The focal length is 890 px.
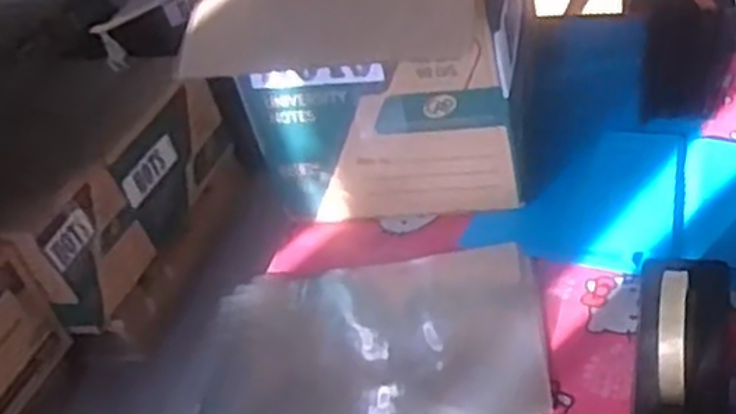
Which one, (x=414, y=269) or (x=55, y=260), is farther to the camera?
(x=55, y=260)

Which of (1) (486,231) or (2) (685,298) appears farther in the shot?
(1) (486,231)

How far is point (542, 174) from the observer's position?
3.360ft

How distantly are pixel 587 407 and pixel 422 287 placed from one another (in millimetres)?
255

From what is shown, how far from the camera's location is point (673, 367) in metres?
0.656

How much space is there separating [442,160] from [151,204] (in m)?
1.615

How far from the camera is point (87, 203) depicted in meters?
2.242

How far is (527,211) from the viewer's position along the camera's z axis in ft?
3.268

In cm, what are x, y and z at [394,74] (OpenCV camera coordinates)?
(3.1, -13.6, 93.5)

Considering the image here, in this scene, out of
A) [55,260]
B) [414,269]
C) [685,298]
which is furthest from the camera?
[55,260]

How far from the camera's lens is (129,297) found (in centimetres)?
240.1

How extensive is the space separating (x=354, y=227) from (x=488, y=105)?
0.762ft

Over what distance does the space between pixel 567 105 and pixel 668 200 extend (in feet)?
0.719

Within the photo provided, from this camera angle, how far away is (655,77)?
1156 millimetres

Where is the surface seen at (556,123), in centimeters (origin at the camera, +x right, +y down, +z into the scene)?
(23.6, -10.4, 109.4)

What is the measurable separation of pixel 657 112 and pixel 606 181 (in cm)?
15.8

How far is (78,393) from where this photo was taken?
2259 millimetres

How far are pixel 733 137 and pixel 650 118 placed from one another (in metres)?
0.111

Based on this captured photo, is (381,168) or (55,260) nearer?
(381,168)

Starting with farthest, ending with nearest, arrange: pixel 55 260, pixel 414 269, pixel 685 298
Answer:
pixel 55 260
pixel 414 269
pixel 685 298

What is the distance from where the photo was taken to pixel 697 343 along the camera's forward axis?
694mm

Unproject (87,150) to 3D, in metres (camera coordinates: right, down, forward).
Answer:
(-0.613, -0.130, 2.243)

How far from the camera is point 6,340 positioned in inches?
83.43
